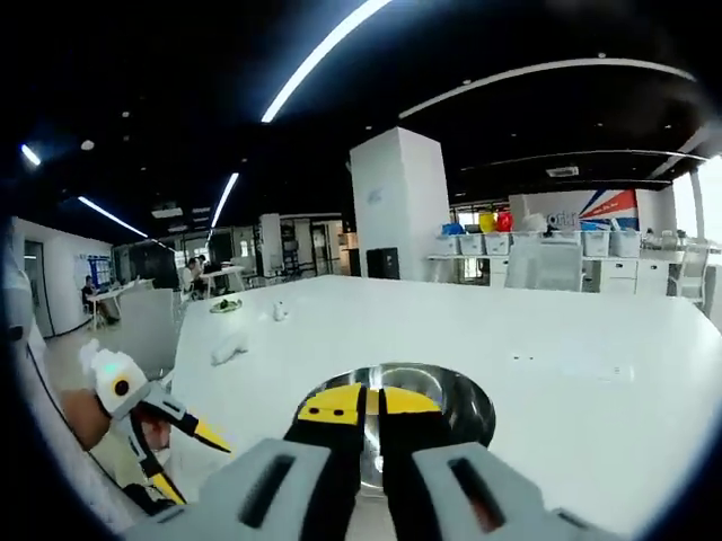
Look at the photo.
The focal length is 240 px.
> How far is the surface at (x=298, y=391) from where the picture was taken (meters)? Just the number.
0.384
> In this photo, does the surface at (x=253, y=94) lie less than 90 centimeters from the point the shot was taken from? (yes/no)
no
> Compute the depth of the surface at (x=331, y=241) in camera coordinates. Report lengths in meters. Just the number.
5.798
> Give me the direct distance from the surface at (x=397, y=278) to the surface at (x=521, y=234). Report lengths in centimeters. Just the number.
155.2
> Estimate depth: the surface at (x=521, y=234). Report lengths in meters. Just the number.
1.912
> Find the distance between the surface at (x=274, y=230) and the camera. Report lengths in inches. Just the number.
227.3
